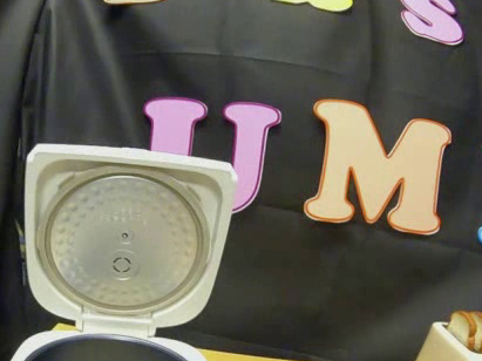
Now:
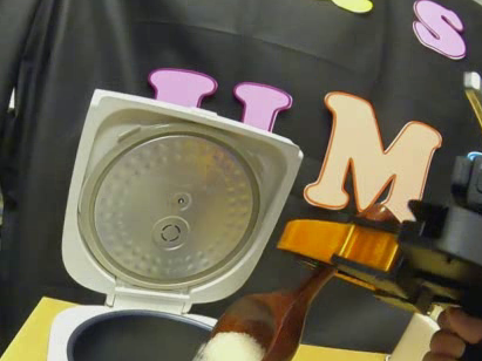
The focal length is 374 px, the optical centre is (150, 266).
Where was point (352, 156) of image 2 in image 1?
[352, 164]
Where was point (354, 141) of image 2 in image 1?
[352, 148]
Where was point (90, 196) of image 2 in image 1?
[45, 237]
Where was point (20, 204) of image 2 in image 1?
hidden
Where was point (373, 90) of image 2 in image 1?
[367, 92]
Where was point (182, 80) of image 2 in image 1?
[174, 108]
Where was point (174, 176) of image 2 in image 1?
[114, 214]
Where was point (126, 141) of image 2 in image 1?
[64, 187]
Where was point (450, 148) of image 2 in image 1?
[462, 142]
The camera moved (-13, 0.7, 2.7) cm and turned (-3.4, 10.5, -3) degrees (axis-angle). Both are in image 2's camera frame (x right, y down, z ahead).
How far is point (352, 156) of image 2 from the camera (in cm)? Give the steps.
Match in image 1: (352, 164)
Lens distortion: too large to triangulate
Depth by eye ≈ 68.5 cm
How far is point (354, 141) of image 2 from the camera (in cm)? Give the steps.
Match in image 1: (352, 148)
Lens distortion: too large to triangulate
Depth by eye ≈ 67.2 cm
